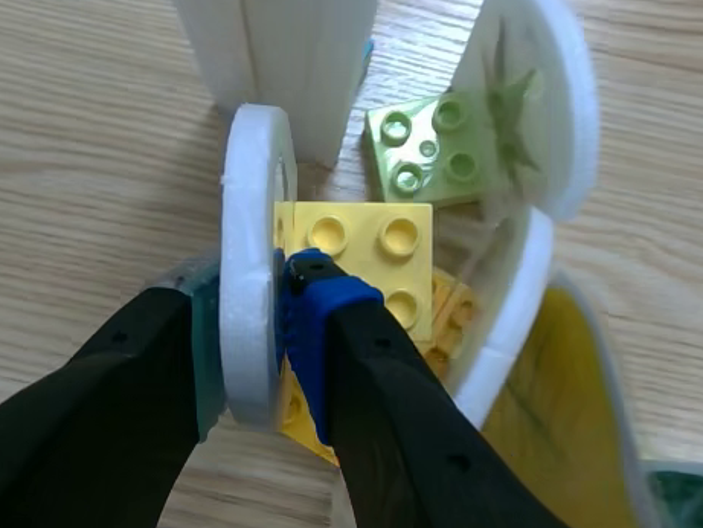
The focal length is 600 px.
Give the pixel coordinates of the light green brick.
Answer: [430, 151]
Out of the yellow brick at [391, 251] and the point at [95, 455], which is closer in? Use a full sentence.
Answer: From the camera's viewpoint, the closer of the yellow brick at [391, 251] and the point at [95, 455] is the point at [95, 455].
